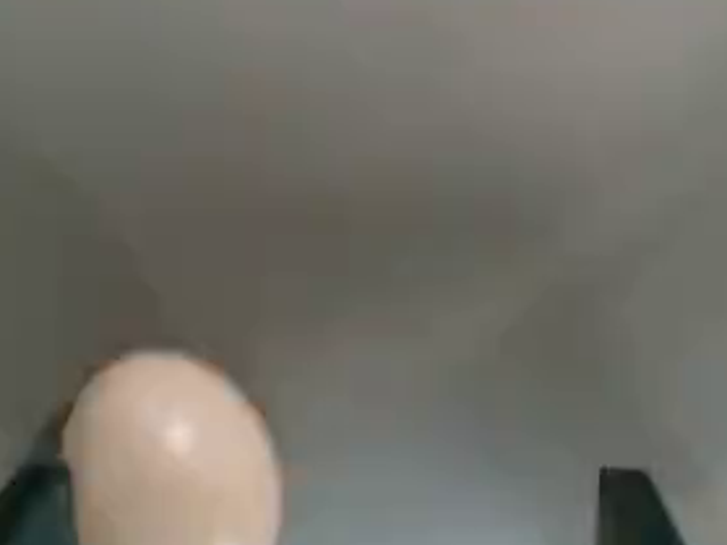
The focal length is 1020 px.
| the spot at x=704, y=16 z distance from camera | 25.0 centimeters |
| camera depth of the spot at x=254, y=397 | 23.7 centimeters |
| farther of the spot at x=527, y=473 and the spot at x=235, y=298 | the spot at x=527, y=473 |
| viewer distance to the spot at x=493, y=58 | 23.3 centimeters |
| the spot at x=280, y=387 z-depth | 23.9 centimeters |
| est. distance the spot at x=37, y=382 to the spot at x=254, y=397 | 4.8 centimeters |
| sensor-to-spot at x=37, y=382 distance | 21.7 centimeters |
